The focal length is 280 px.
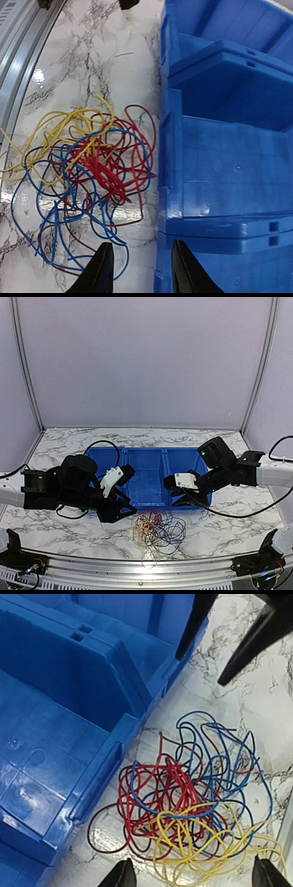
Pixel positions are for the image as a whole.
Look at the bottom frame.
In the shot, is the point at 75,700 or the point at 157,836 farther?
the point at 75,700

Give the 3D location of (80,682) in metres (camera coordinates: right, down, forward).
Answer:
(-0.059, -0.051, 0.243)

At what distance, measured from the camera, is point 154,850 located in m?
0.239

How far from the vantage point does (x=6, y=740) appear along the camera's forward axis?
279 millimetres

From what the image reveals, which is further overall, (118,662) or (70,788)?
(70,788)

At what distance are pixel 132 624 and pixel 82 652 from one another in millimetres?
182

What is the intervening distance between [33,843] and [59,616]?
17.6 centimetres

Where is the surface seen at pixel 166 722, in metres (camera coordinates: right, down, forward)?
(0.022, -0.020, 0.309)

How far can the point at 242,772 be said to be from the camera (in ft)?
0.937

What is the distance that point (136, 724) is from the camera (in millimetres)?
240

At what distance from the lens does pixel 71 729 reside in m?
0.291

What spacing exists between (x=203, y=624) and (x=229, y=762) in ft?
0.537

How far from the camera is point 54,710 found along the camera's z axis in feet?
0.982

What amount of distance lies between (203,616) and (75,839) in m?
0.212

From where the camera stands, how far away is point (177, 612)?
31.2 centimetres

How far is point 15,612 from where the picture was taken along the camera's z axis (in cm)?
21.4

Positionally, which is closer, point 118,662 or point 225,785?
point 118,662

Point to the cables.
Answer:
(187, 802)
